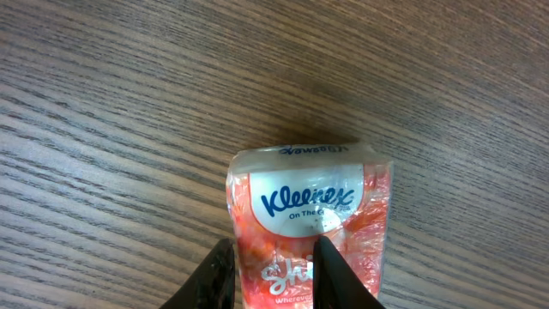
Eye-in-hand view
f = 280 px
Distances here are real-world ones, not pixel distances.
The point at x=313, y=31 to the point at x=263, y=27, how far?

I get 1.8 centimeters.

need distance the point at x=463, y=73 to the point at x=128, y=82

12.7 centimeters or so.

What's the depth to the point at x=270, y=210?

I'd estimate 8.8 centimeters.

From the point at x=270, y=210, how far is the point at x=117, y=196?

They're about 6.7 centimeters apart.

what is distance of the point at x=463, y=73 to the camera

10.8 centimeters.

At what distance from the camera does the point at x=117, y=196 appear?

Estimated at 11.2 centimeters.

